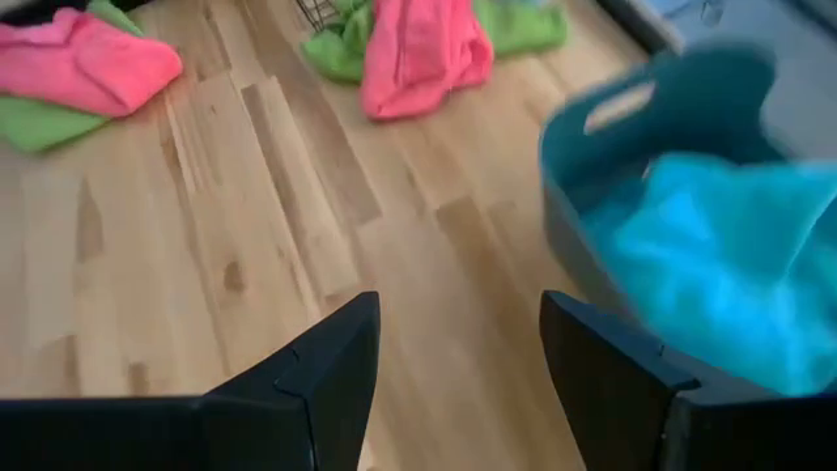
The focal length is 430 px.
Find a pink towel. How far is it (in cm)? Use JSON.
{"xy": [428, 50], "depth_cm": 42.0}
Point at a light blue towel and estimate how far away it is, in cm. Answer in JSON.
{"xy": [713, 234], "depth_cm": 28.0}
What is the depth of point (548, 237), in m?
0.370
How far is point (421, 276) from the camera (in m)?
0.379
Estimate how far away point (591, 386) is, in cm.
8.0
